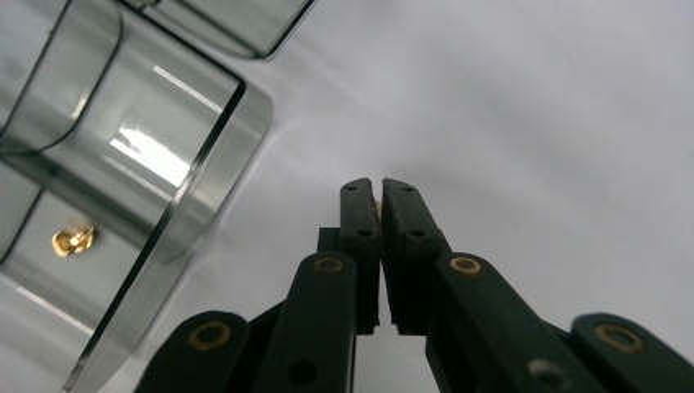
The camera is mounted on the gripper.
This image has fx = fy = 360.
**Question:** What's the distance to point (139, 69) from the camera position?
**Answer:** around 125 mm

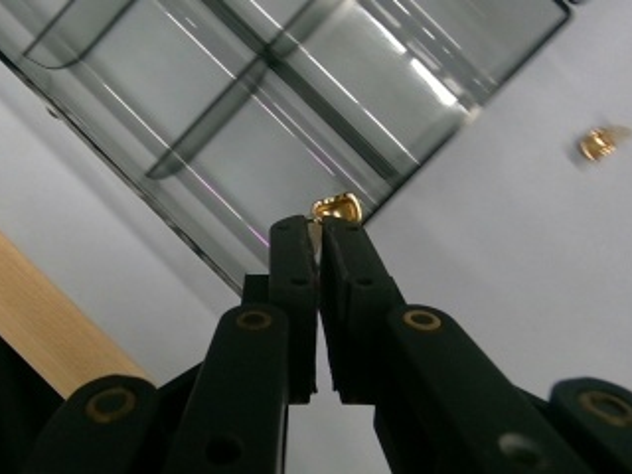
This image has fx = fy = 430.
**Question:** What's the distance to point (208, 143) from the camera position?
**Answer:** around 163 mm

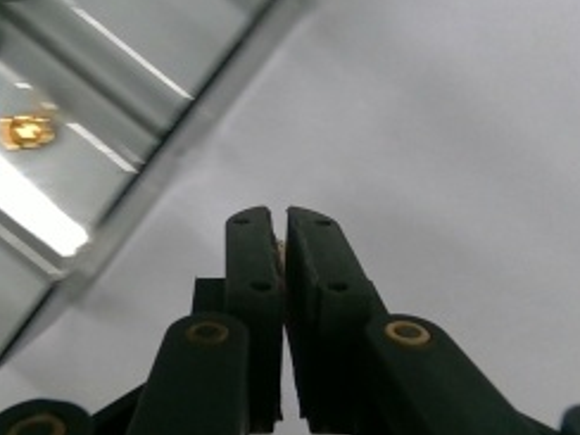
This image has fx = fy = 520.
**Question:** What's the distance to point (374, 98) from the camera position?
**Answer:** around 146 mm

